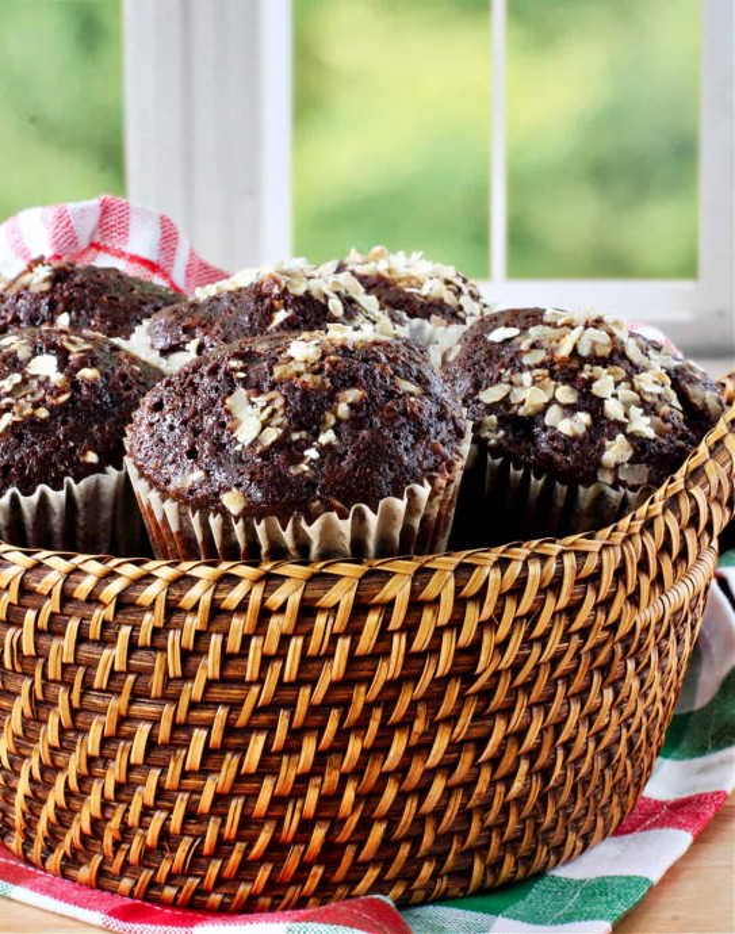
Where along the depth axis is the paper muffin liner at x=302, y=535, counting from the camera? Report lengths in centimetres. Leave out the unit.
39.7

